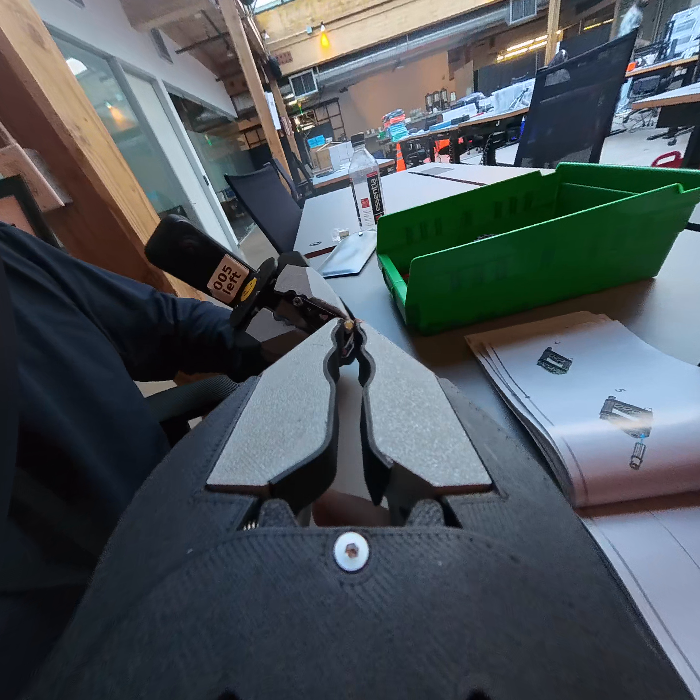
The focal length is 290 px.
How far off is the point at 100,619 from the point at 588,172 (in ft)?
1.848

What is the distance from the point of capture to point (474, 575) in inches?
1.85

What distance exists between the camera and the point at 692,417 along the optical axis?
0.166m

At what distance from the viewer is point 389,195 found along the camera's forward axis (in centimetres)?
115.7

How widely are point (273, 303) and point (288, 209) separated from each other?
1313 millimetres

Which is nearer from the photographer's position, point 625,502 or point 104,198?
point 625,502

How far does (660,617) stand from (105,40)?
16.727 ft

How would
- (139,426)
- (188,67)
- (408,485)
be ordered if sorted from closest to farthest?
(408,485) < (139,426) < (188,67)

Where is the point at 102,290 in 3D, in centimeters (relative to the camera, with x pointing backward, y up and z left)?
(-34.0, 6.9, 28.6)

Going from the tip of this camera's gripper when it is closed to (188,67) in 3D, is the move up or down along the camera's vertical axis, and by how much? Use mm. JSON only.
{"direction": "up", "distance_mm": 4546}

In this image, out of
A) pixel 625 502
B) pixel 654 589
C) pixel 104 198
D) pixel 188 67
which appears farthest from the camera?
pixel 188 67

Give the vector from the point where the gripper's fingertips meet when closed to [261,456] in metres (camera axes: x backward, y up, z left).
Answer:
(0.083, -0.039, 0.021)

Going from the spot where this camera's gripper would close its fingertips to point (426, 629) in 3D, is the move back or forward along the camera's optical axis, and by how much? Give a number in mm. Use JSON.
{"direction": "back", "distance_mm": 111}

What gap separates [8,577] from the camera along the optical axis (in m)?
0.176

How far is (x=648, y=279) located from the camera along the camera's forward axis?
0.329 meters

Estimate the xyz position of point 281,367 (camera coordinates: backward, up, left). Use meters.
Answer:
(-0.100, -0.006, 0.023)

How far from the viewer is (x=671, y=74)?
3526 mm

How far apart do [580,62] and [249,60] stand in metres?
4.314

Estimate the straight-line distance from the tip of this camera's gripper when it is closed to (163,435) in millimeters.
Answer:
306

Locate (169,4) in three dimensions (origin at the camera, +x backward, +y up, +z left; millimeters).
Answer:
(-3409, 4014, 2097)

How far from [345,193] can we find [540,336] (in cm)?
145.5

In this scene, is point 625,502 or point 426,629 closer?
point 426,629

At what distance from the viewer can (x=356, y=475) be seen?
0.231 meters

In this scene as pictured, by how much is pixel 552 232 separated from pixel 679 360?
14.4 cm

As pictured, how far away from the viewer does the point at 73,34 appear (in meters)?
2.590

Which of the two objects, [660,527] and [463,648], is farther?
[660,527]

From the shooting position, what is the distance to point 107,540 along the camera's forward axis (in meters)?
0.232
